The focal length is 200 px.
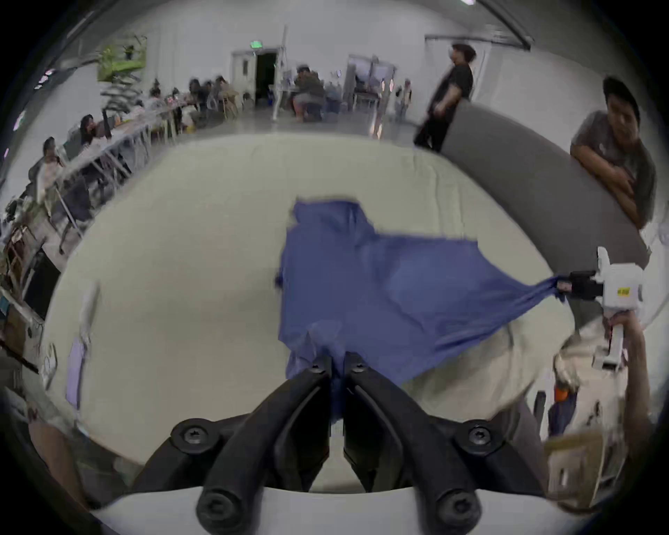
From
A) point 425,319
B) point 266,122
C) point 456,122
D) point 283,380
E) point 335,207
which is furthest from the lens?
point 266,122

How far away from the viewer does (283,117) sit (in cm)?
322.0

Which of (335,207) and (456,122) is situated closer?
(335,207)

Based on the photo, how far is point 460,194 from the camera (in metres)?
0.78

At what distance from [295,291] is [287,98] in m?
4.48

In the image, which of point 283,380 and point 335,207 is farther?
point 335,207

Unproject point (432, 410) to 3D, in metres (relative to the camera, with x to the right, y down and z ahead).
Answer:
(0.161, 0.234, 0.247)

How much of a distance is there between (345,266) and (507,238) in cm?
74.8

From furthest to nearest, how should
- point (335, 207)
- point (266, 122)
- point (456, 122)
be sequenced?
point (266, 122) > point (456, 122) > point (335, 207)

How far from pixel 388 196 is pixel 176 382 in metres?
0.73

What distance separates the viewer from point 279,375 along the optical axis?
0.26 meters

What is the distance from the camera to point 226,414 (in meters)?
0.21

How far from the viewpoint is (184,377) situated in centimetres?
22.2

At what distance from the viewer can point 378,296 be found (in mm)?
347

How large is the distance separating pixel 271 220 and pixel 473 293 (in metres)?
0.52

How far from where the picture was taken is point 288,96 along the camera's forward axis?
2949 millimetres

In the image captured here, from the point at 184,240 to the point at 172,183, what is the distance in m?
0.40

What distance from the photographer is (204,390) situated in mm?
220

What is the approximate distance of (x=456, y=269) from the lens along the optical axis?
1.358 ft

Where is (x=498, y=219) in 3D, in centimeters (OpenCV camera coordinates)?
(76.0, -22.7, 70.4)

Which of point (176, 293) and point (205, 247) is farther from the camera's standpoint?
point (205, 247)

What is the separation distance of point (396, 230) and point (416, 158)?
79.7 cm

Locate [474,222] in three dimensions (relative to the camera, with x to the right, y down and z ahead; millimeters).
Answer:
(534, -174, 626)
